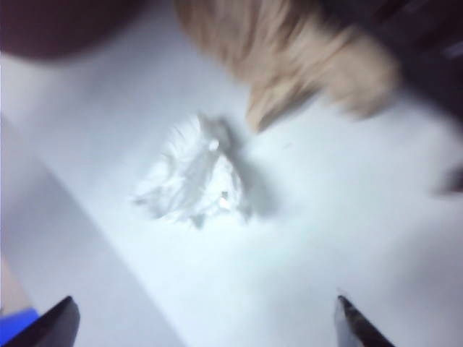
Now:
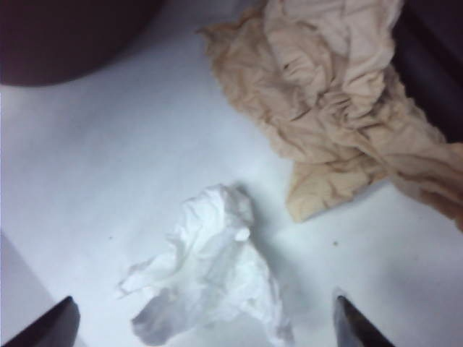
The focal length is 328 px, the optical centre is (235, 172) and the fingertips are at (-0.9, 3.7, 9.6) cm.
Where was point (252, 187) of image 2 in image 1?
[228, 119]
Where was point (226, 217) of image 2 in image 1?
[201, 133]
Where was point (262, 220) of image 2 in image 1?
[237, 144]
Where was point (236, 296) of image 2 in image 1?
[212, 191]
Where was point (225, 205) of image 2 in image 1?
[201, 124]
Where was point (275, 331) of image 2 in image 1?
[236, 208]
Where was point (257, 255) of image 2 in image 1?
[226, 161]
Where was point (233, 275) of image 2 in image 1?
[210, 178]
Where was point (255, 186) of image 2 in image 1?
[230, 118]
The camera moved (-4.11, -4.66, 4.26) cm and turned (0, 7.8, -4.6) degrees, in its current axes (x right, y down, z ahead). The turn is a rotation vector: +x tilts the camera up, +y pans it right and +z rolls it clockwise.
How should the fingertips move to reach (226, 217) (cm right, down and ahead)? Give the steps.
Match in image 1: (201, 133)
Lens distortion: small
With the camera's turn undone = (201, 133) rotated by (0, -7.8, 4.6) degrees = (158, 128)
Shift in y = 128 − 217 = -89 px
Pixels from centre = 128 − 172 = -44 px
Depth = (focal length × move down − pixels from centre × move ahead) ÷ shift = (328 × (-4.66) − (-44) × 4.26) ÷ (-89) = (-1528.48 − (-187.44)) ÷ (-89) = -1341.04 ÷ (-89) = 15.1 cm
Right of the camera = (x − centre x) × depth ÷ focal length = (226 − 235) × 15.1 ÷ 328 = -0.4 cm
Down from the camera = (y − centre y) × depth ÷ focal length = (217 − 172) × 15.1 ÷ 328 = 2.1 cm
From the fingertips = (right, down, depth) − fingertips = (-0.4, 2.1, 15.1) − (-0.9, 3.7, 9.6) = (0.5, -1.6, 5.5) cm
Between the fingers? no
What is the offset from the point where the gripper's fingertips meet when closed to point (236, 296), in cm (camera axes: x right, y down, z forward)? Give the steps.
Match in image 1: (212, 191)
Lens distortion: small
With the camera's turn undone = (212, 191) rotated by (0, -7.8, 4.6) degrees = (165, 188)
Shift in y = 188 − 296 = -108 px
Pixels from centre = 188 − 172 = 16 px
Depth = (focal length × move down − pixels from centre × move ahead) ÷ shift = (328 × (-4.66) − 16 × 4.26) ÷ (-108) = (-1528.48 − 68.16) ÷ (-108) = -1596.64 ÷ (-108) = 14.8 cm
Right of the camera = (x − centre x) × depth ÷ focal length = (236 − 235) × 14.8 ÷ 328 = 0.0 cm
Down from the camera = (y − centre y) × depth ÷ focal length = (296 − 172) × 14.8 ÷ 328 = 5.6 cm
From the fingertips = (right, down, depth) − fingertips = (0.0, 5.6, 14.8) − (-0.9, 3.7, 9.6) = (0.9, 1.9, 5.2) cm
Between the fingers? no
